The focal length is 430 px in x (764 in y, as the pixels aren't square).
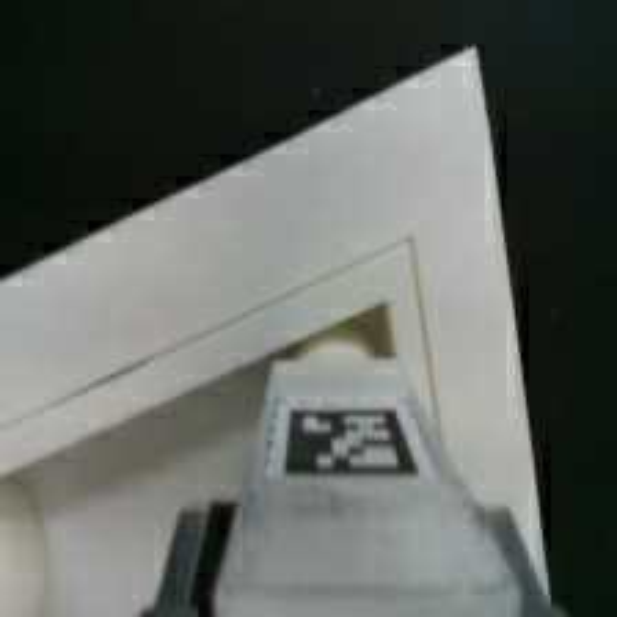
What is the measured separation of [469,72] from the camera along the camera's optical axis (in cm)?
10.4

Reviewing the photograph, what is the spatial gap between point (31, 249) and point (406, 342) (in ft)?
0.393

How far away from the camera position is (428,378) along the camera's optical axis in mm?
108

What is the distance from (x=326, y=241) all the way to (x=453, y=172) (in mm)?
32

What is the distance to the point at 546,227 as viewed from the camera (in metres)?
0.132

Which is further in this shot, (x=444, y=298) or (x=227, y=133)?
(x=227, y=133)

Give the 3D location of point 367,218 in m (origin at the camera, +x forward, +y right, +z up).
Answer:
(0.107, 0.013, 0.012)

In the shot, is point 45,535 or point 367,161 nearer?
point 367,161

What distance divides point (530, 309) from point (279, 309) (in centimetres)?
7.9

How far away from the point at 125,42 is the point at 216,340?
6.6cm

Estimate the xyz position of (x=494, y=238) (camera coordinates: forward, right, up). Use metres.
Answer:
(0.105, 0.044, 0.009)

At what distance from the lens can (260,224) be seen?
108mm

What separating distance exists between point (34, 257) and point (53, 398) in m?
0.041

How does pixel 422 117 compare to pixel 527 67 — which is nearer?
pixel 422 117

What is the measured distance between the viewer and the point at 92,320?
113mm

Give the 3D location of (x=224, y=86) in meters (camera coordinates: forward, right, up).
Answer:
(0.135, -0.027, 0.038)

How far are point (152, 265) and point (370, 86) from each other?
7.0 cm

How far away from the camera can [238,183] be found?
10.8 centimetres

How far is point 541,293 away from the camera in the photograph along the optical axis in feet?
0.437

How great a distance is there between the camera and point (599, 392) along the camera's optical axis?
0.134 meters

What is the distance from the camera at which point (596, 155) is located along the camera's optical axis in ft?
0.426
